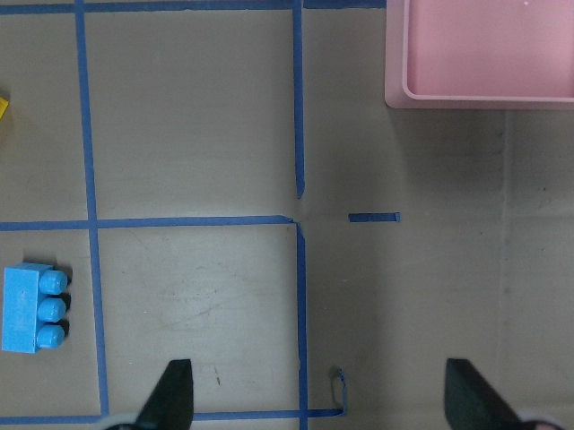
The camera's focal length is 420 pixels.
How far must the end effector move forward until its tips are level with the light-blue block at column 32, row 306? (in centimeters) No need to be exact.
29
Is the light-blue block at column 32, row 306 leftwards compared to the claw? (yes/no)
Yes
